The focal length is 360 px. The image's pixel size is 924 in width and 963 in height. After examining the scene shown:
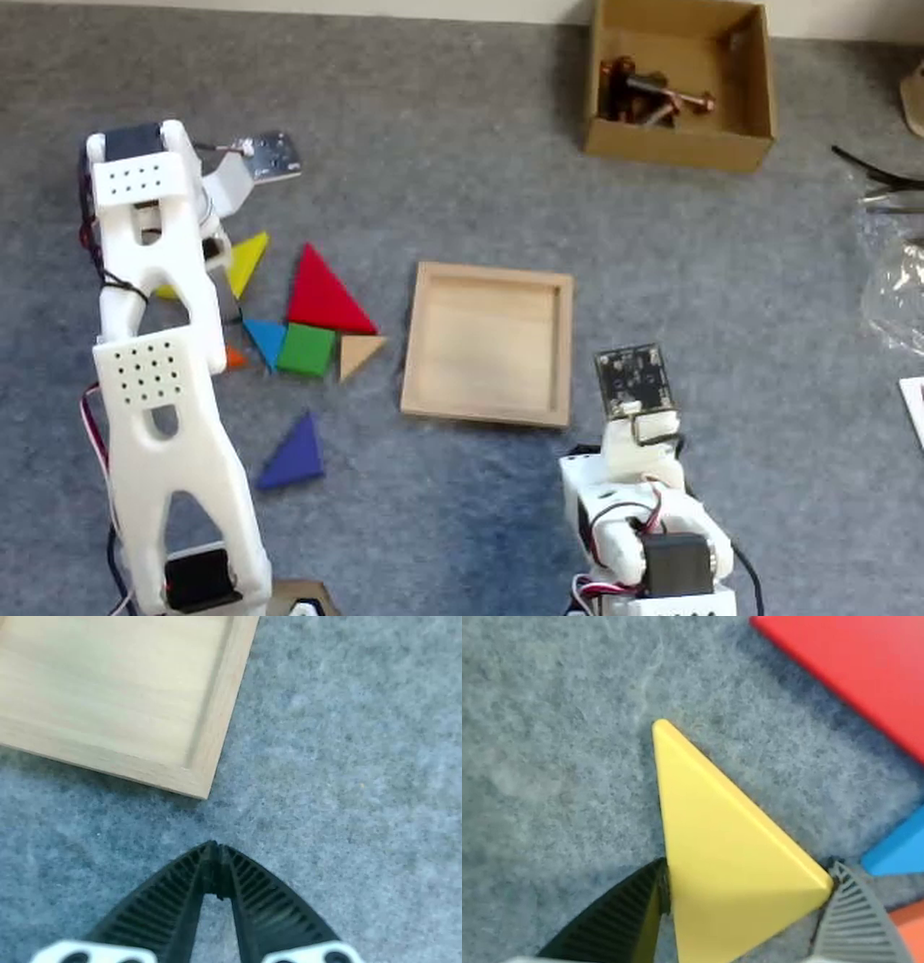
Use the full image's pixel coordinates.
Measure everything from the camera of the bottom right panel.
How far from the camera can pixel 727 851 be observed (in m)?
0.107

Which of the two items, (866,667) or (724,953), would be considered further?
(724,953)

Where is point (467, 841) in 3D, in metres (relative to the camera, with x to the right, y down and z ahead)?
(-0.072, 0.017, 0.116)

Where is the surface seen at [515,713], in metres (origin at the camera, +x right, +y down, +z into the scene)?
(-0.049, -0.021, 0.101)

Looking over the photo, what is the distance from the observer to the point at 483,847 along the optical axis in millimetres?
117

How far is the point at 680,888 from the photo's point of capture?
0.382ft

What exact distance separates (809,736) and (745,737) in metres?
0.018

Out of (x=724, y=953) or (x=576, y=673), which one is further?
(x=724, y=953)

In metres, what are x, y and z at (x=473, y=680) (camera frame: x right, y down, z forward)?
(-0.059, -0.029, 0.098)

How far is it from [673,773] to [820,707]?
1.75 inches

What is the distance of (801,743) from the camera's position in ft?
0.342

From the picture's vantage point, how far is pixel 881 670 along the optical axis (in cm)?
8.8

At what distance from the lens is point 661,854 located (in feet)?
0.386

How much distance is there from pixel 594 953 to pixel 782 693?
0.263 feet

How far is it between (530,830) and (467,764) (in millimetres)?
26

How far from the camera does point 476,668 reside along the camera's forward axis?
0.096 m

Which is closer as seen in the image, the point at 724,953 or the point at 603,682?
the point at 603,682

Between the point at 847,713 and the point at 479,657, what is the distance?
10.0 centimetres

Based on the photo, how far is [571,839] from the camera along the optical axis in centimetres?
11.6

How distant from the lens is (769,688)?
0.322 feet

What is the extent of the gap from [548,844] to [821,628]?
99 mm
